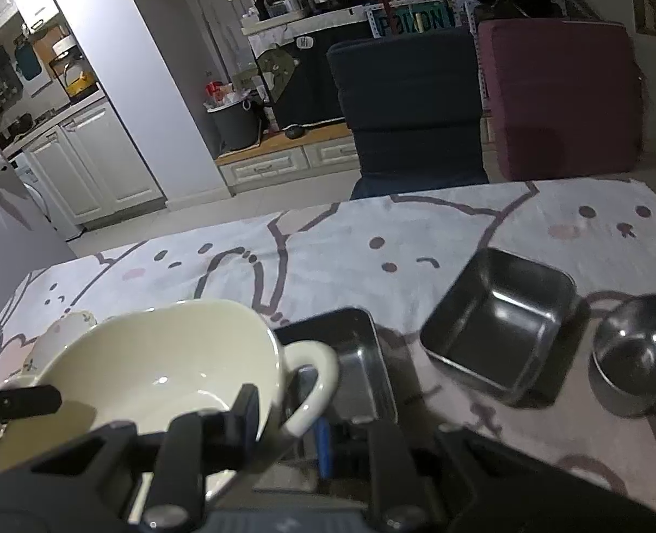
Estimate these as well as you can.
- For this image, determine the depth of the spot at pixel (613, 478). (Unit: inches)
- approx. 8.6in
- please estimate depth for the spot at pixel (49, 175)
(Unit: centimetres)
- approx. 228.9cm
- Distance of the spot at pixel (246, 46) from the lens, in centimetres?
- approx. 210.7cm
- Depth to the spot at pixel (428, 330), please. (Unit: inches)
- approx. 12.7in
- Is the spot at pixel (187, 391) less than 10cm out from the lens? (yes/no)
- no
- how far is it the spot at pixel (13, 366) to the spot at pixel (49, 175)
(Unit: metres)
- approx. 2.405m
